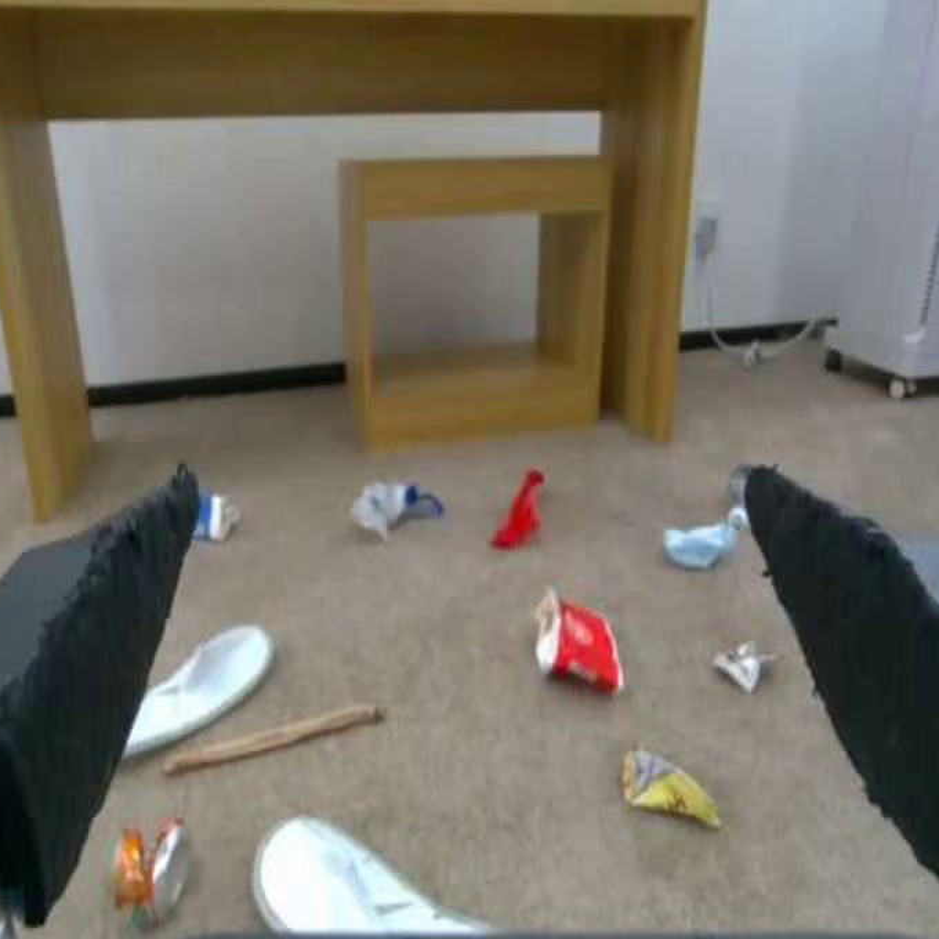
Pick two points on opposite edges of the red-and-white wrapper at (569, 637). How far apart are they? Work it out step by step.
True size ≈ 10.7 cm
Endpoints: (538, 628), (618, 652)
Apparent size = √((618 − 538)² + (652 − 628)²) = 84 px
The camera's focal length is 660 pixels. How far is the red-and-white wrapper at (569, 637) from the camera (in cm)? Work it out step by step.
Distance = focal length × true size / apparent size = 660 × 10.7 / 84 = 84.1 cm
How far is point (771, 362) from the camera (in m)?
2.061
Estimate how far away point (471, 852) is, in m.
0.662
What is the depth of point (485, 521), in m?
1.234
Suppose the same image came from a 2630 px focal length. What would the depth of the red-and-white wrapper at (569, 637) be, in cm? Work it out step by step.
Distance = focal length × true size / apparent size = 2630 × 10.7 / 84 = 335.0 cm
